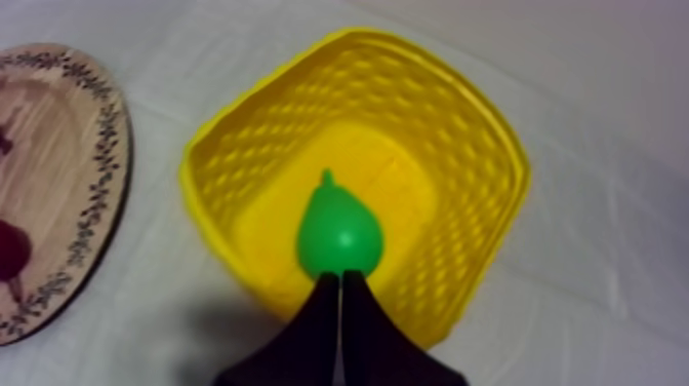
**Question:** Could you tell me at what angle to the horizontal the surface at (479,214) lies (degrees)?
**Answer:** 77°

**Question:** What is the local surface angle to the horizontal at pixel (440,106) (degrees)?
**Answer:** 84°

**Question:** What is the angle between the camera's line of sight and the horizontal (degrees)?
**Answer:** 63°

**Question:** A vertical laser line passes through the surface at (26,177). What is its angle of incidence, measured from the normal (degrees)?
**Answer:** 3°

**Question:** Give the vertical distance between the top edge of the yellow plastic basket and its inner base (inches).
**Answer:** 4.1 inches

